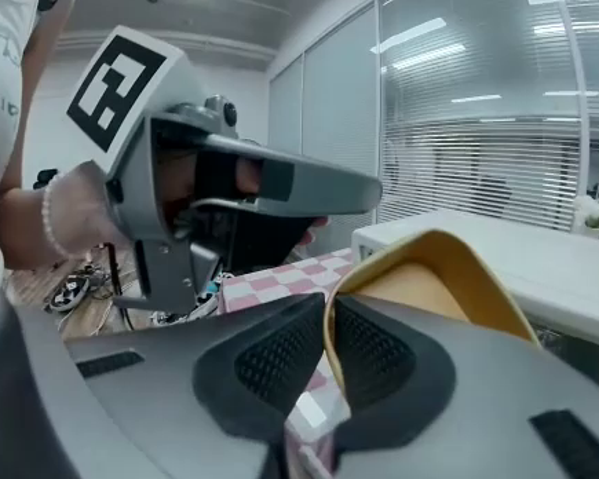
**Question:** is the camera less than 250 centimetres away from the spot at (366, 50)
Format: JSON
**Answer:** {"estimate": true}

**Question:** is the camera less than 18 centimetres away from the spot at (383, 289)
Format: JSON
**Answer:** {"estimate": true}

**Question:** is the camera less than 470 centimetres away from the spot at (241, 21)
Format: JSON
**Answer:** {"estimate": true}

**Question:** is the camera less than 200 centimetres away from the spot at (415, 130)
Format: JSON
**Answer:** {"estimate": true}

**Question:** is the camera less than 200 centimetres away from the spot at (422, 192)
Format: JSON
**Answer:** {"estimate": true}

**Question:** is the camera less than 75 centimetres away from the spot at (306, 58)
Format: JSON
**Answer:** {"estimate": false}

